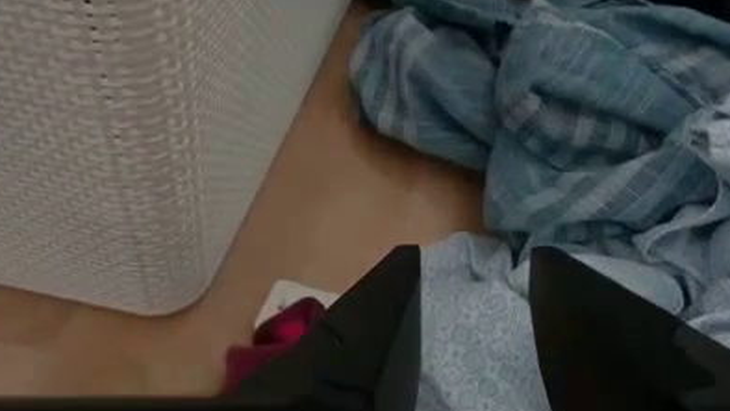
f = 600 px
what is distance of the spot at pixel 417,280 to the camera
Answer in meters. Tell me briefly.
The camera is 0.092 metres from the spot at pixel 417,280.

what is distance of the spot at pixel 71,126 to the camera
Answer in meters. Tell me briefly.
The camera is 0.184 metres from the spot at pixel 71,126.

what is distance of the spot at pixel 273,73 to the camera
Answer in meters. Tell me briefly.
The camera is 0.275 metres from the spot at pixel 273,73.

